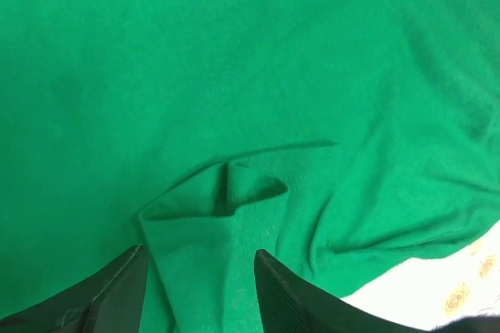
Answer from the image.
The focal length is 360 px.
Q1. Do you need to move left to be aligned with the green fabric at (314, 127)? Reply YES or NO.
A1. NO

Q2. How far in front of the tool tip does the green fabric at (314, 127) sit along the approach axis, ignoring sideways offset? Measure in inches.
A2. 3.3 inches

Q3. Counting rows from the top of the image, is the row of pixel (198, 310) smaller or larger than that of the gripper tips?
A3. larger

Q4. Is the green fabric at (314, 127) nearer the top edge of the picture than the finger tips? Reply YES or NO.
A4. YES

